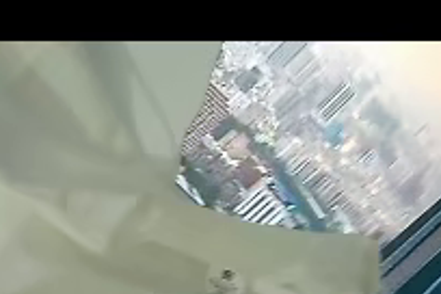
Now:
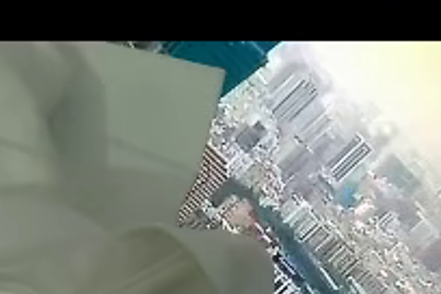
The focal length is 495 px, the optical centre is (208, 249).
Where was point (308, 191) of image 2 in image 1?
[299, 129]
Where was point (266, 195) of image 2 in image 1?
[262, 133]
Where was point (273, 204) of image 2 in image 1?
[268, 140]
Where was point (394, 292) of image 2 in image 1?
[373, 221]
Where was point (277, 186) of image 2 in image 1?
[272, 125]
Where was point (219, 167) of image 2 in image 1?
[220, 104]
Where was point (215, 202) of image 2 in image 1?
[216, 135]
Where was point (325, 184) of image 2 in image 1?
[314, 124]
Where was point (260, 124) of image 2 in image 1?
[257, 68]
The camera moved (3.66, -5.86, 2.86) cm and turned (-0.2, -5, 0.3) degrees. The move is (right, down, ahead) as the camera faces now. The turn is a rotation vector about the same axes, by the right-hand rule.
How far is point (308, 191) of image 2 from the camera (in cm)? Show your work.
Match in image 1: (299, 129)
Lens distortion: small
Without the rotation = (299, 129) rotated by (0.2, 5, -0.3) degrees = (344, 124)
Shift in y = 124 − 191 = -67 px
Pixels from centre = 124 − 249 = -125 px
Depth = (focal length × move down − pixels from centre × move ahead) ÷ shift = (495 × (-5.86) − (-125) × 2.86) ÷ (-67) = (-2900.7 − (-357.5)) ÷ (-67) = -2543.2 ÷ (-67) = 38.0 cm
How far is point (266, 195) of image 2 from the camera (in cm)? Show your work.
Match in image 1: (262, 133)
Lens distortion: small
Without the rotation = (262, 133) rotated by (0.2, 5, -0.3) degrees = (306, 129)
Shift in y = 129 − 195 = -66 px
Pixels from centre = 129 − 249 = -120 px
Depth = (focal length × move down − pixels from centre × move ahead) ÷ shift = (495 × (-5.86) − (-120) × 2.86) ÷ (-66) = (-2900.7 − (-343.2)) ÷ (-66) = -2557.5 ÷ (-66) = 38.8 cm
